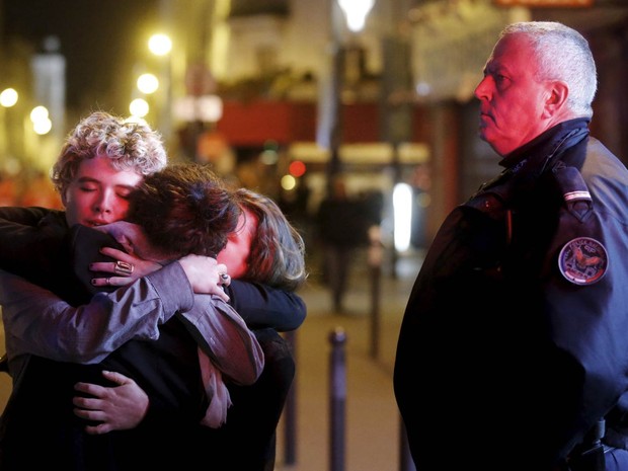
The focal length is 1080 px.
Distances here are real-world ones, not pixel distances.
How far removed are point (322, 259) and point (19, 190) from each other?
568 centimetres

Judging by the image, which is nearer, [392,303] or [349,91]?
[392,303]

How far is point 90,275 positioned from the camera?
8.50 ft

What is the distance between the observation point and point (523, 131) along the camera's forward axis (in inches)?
109

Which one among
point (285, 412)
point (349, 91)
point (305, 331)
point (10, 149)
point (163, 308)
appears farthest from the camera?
point (10, 149)

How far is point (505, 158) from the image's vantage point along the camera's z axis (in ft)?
9.18

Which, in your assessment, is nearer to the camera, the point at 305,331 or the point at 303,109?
the point at 305,331

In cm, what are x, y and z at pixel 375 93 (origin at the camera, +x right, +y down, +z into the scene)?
(175, -404, 3069)

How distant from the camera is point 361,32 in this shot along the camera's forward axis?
112 feet

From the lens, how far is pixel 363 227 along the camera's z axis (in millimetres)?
16562

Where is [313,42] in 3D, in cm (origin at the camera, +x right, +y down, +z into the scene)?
(-2, -750, 4175)

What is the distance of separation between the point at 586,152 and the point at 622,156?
11.9m

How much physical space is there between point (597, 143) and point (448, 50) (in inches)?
626

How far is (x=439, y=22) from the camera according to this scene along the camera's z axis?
18500mm

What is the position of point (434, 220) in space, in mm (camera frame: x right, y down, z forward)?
(2894, -366, 25953)

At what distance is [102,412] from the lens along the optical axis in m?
2.57

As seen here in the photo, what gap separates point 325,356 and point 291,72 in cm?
2463

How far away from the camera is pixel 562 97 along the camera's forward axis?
2734 millimetres

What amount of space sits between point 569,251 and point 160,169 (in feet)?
3.55

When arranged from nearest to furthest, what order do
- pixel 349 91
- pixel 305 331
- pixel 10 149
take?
pixel 305 331 → pixel 349 91 → pixel 10 149

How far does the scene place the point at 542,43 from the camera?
9.02ft

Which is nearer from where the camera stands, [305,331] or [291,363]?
[291,363]

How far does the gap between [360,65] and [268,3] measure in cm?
1364
